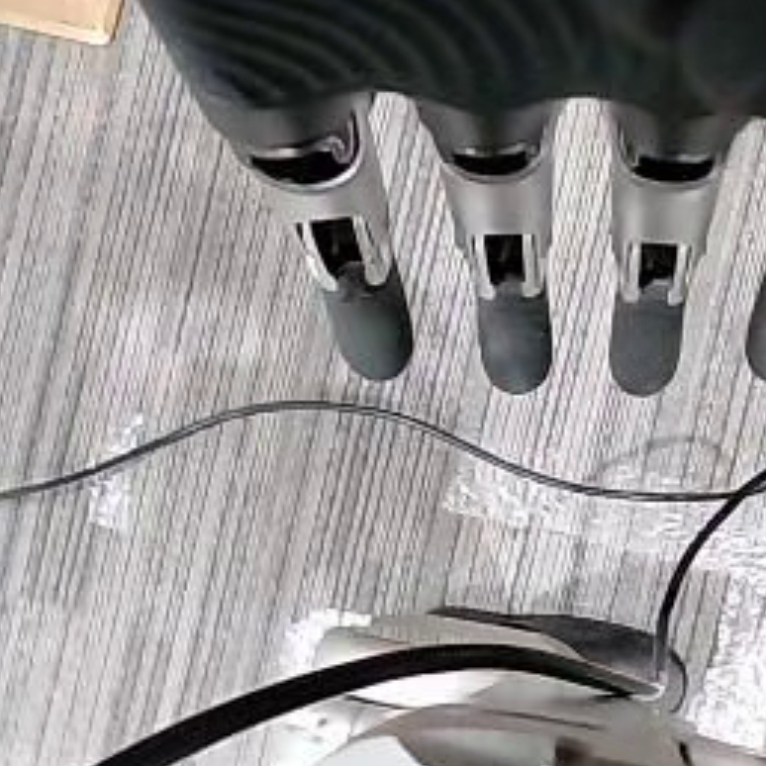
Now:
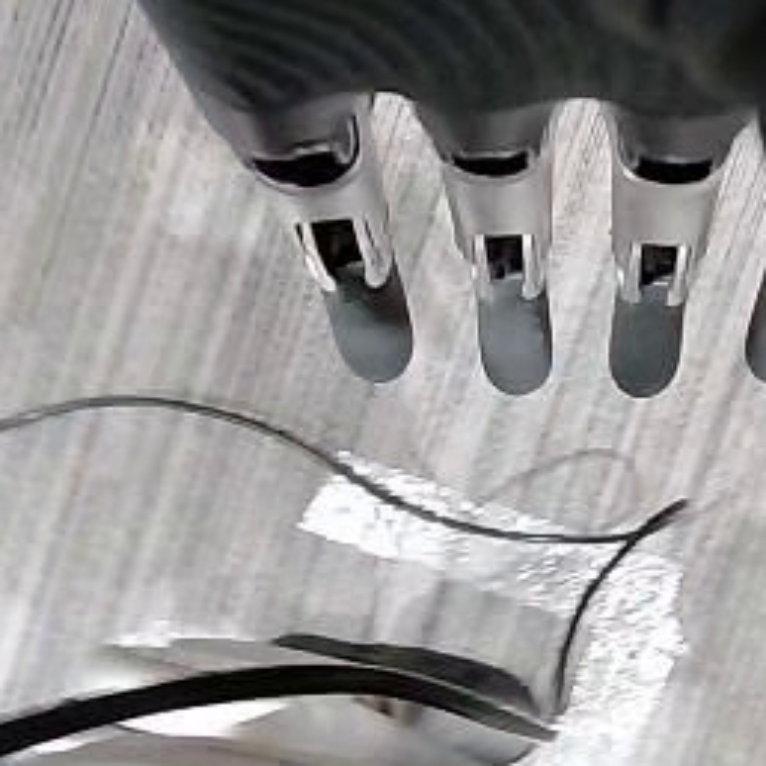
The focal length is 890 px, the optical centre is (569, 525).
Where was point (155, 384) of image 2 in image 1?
[296, 388]
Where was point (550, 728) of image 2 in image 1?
[699, 676]
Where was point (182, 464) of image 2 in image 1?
[326, 461]
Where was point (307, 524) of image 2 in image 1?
[446, 504]
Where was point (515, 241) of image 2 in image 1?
on the gripper
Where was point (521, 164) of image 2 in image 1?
on the gripper
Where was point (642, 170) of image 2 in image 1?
on the gripper
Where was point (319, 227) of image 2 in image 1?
on the gripper
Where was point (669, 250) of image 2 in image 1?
on the gripper
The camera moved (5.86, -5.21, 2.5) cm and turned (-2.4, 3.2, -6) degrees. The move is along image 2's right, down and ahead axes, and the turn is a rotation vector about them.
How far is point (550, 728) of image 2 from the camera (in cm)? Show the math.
Same point in image 1: (699, 676)
Lens distortion: small
With the camera's turn undone = (699, 676) rotated by (2.4, -3.2, 6) degrees = (634, 647)
Disparity in x = 634 - 550 = 84 px
Pixels from centre = 634 - 569 = 65 px
Depth = (focal length × move right - pixels from centre × move ahead) / disparity = (890 × 5.86 - 65 × 2.5) / 84 = (5215.4 - 162.5) / 84 = 5052.9 / 84 = 60.2 cm
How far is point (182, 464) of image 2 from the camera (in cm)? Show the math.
Same point in image 1: (326, 461)
Lens distortion: small
With the camera's turn undone = (326, 461) rotated by (2.4, -3.2, 6) degrees = (281, 394)
Disparity in x = 281 - 182 = 99 px
Pixels from centre = 281 - 569 = -288 px
Depth = (focal length × move right - pixels from centre × move ahead) / disparity = (890 × 5.86 - (-288) × 2.5) / 99 = (5215.4 - (-720)) / 99 = 5935.4 / 99 = 60.0 cm
